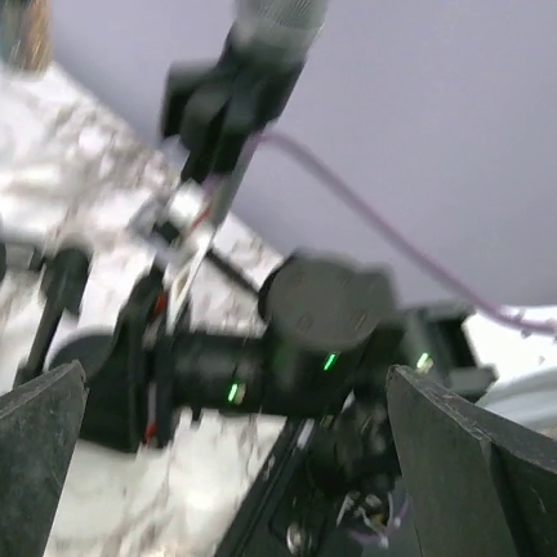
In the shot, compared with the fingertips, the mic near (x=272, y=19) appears higher.
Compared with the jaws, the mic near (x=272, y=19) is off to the right.
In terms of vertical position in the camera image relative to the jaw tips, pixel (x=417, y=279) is further up.
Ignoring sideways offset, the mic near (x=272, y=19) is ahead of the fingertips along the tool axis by 0.200 m.
